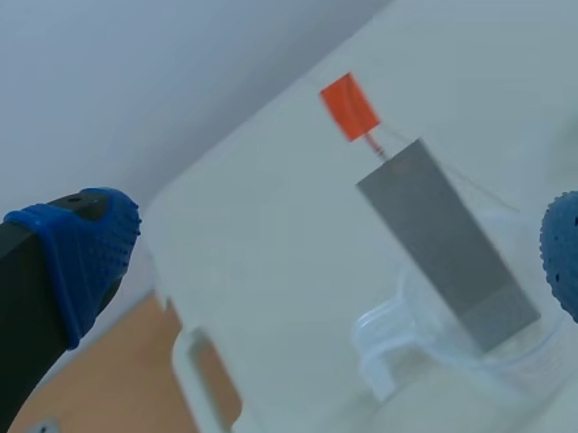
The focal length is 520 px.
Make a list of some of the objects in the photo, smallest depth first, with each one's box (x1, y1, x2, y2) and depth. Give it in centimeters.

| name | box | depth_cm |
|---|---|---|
| gray metal plate | [358, 141, 540, 351] | 28.9 |
| clear plastic beaker | [353, 212, 575, 403] | 31.7 |

